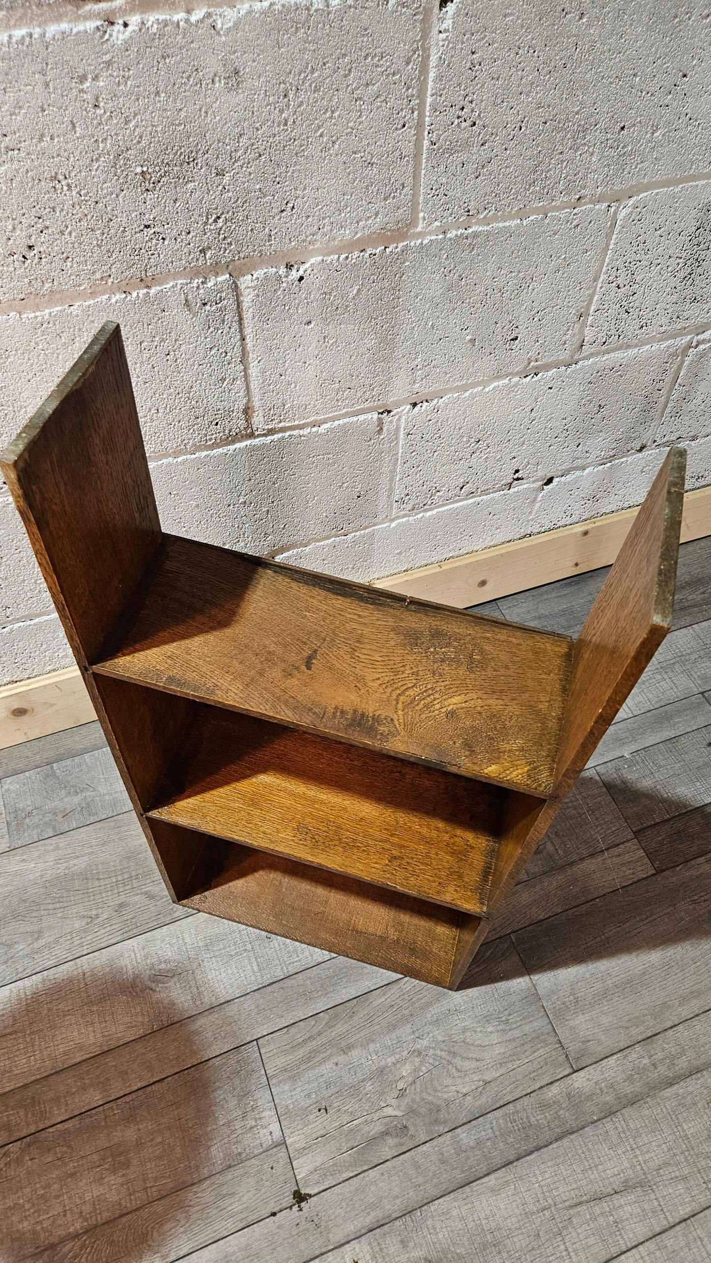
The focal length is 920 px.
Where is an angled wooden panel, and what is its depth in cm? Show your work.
Pixel: (604, 663)
Opposite edges: (456, 981), (683, 451)
Span in the image = √((683 - 456)² + (981 - 451)²) = 577 px
Physical span ≈ 47.3 cm
Depth = focal length · physical span / span in the image = 920 · 47.3 / 577 = 75.4 cm
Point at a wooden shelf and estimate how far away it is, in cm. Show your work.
Pixel: (348, 661)
Opposite edges: (132, 604), (560, 718)
Span in the image = √((560 - 132)² + (718 - 604)²) = 443 px
Physical span ≈ 42.5 cm
Depth = focal length · physical span / span in the image = 920 · 42.5 / 443 = 88.3 cm
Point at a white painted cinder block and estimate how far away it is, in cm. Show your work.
Pixel: (418, 315)
Opposite edges: (252, 363), (600, 259)
Span in the image = √((600 - 252)² + (363 - 259)²) = 363 px
Physical span ≈ 43.4 cm
Depth = focal length · physical span / span in the image = 920 · 43.4 / 363 = 110.0 cm
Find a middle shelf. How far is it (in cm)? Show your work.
Pixel: (336, 807)
Opposite edges: (172, 762), (495, 853)
Span in the image = √((495 - 172)² + (853 - 762)²) = 336 px
Physical span ≈ 38.2 cm
Depth = focal length · physical span / span in the image = 920 · 38.2 / 336 = 104.6 cm
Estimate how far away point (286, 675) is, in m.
0.864
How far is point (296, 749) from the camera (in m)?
1.083
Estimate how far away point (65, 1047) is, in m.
1.161
